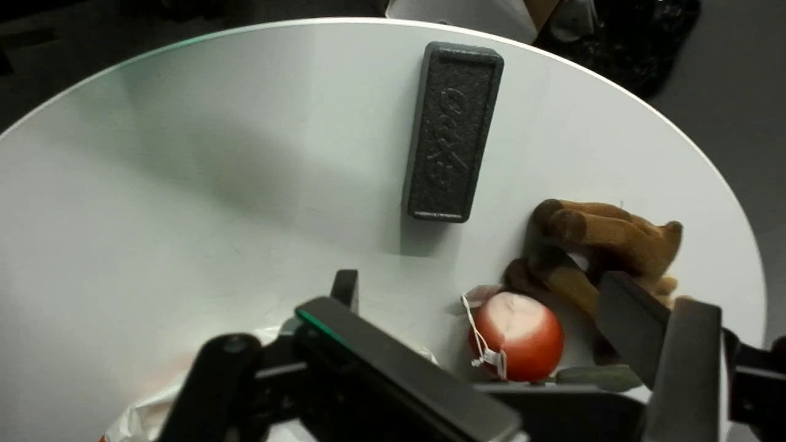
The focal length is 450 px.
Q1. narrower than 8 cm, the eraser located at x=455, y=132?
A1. Yes

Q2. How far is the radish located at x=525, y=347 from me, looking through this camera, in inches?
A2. Around 14.7 in.

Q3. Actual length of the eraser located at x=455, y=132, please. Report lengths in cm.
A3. I'd guess 13.1 cm.

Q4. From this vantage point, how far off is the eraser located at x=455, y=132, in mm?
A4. The eraser located at x=455, y=132 sits about 329 mm away.

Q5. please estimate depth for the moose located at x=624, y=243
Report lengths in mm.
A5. Close to 354 mm.

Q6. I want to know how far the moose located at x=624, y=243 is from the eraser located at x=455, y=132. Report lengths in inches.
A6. The distance is about 6.3 in.

